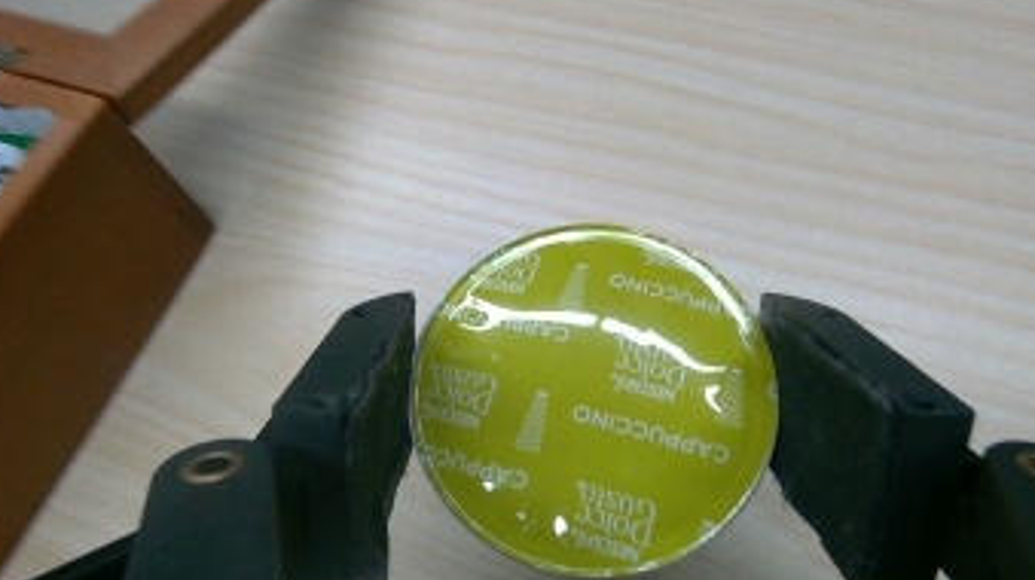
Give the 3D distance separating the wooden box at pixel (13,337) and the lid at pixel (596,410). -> Approximately 124 mm
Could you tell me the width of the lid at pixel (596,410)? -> Approximately 46 mm
